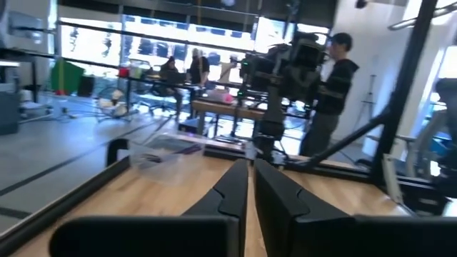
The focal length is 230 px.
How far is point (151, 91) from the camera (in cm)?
380.8
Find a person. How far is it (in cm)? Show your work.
Position in the image: (330, 90)
Endpoints: (317, 92), (346, 100)
Size in pixels = √((346 − 317)² + (100 − 92)²) = 30 px
True size ≈ 5.7 cm
Distance = focal length × true size / size in pixels = 230 × 5.7 / 30 = 43.7 cm
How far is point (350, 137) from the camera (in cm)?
71.4
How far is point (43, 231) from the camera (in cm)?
34.1
